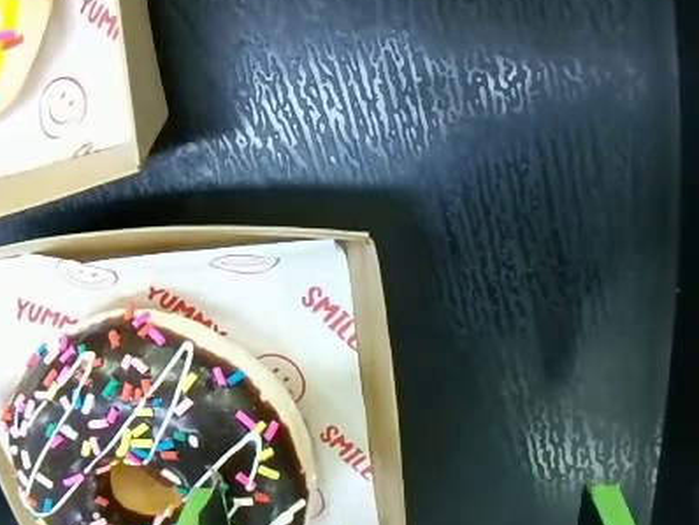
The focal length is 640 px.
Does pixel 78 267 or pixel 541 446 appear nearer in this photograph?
pixel 78 267

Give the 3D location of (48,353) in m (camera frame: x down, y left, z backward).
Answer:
(0.023, 0.082, -0.157)

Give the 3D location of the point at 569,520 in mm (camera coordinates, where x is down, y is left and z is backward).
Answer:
(84, -72, -187)

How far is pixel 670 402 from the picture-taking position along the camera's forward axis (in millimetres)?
167

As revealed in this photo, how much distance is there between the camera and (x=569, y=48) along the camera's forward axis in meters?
0.143

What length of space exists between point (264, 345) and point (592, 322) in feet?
0.289

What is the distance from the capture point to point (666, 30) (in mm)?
137

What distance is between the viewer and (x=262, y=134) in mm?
164

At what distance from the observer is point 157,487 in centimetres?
16.1

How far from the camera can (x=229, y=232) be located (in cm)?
16.2

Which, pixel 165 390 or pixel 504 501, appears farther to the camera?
pixel 504 501

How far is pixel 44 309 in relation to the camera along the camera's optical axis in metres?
0.156

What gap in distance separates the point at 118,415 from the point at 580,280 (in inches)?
4.94

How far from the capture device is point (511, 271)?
0.538 feet

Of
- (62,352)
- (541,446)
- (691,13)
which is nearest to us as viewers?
(691,13)

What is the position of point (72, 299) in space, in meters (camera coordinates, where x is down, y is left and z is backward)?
(0.008, 0.072, -0.155)

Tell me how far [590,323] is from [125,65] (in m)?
0.134

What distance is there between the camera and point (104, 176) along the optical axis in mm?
137

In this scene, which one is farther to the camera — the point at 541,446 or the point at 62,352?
the point at 541,446

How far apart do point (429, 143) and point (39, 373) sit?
12.0 cm

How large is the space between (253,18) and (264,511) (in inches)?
5.01

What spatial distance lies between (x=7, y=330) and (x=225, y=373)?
6.6cm

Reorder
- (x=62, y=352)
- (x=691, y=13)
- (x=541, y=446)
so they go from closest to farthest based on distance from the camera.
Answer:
(x=691, y=13) < (x=62, y=352) < (x=541, y=446)
